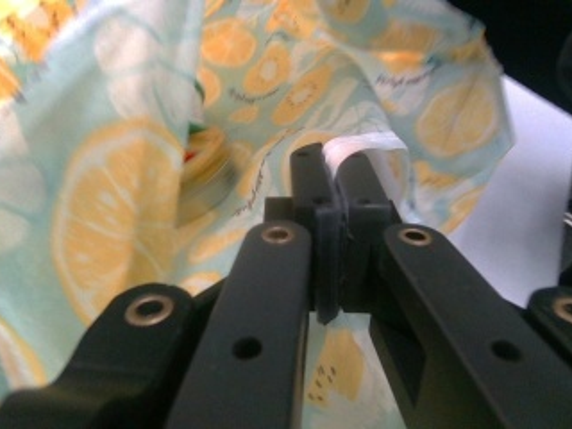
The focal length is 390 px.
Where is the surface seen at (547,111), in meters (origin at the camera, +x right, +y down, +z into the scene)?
(0.287, -0.113, 0.413)

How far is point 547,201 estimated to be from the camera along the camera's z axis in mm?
355

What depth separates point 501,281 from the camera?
0.977ft

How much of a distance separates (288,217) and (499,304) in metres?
0.052

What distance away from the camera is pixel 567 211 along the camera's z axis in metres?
0.352

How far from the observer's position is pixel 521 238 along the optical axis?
32.5 cm

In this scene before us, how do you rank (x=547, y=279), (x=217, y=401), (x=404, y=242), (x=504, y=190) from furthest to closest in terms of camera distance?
(x=504, y=190) > (x=547, y=279) > (x=404, y=242) > (x=217, y=401)

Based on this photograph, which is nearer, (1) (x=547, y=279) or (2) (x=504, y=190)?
(1) (x=547, y=279)

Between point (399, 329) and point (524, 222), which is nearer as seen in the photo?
point (399, 329)

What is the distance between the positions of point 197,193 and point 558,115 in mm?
405

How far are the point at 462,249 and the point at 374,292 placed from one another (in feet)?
0.784

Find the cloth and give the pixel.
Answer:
(115, 206)

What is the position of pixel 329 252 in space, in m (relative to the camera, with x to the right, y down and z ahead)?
(0.010, 0.009, 0.089)

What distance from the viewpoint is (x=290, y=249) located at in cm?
7.7

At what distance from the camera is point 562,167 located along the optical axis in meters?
0.380

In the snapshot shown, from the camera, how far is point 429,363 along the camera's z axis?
61mm

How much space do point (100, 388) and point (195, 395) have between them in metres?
0.012

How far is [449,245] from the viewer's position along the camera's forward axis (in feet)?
0.254
